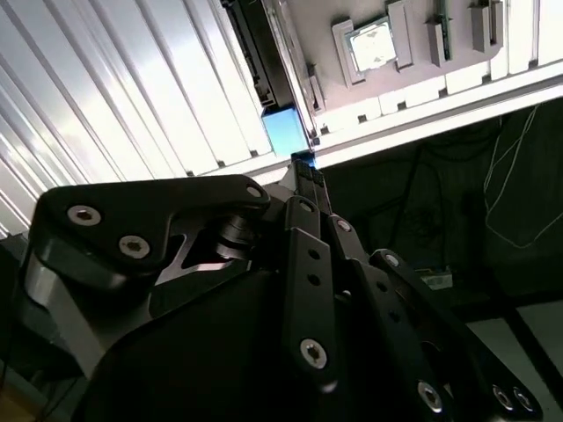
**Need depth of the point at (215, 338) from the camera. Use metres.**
I'd say 0.068 metres.

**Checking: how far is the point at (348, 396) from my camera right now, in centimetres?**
Maybe 6.6 centimetres.

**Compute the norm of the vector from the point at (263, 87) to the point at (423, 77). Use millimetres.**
Approximately 200 millimetres.

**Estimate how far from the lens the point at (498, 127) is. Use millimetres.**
1207 millimetres from the camera.

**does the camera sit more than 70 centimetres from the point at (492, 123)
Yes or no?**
yes

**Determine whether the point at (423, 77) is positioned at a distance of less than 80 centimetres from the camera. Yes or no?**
yes

